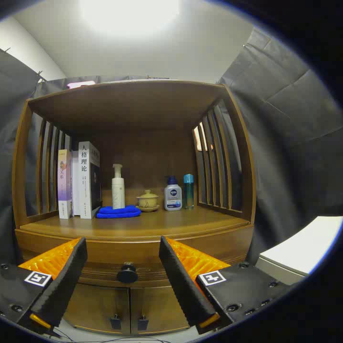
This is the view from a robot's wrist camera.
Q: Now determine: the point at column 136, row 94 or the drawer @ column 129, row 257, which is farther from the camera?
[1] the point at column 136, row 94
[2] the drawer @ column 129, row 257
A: 1
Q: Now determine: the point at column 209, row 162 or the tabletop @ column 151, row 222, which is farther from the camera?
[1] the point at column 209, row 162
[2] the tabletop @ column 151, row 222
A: 1
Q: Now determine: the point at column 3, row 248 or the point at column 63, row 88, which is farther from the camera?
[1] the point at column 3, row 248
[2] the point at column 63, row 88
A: 2
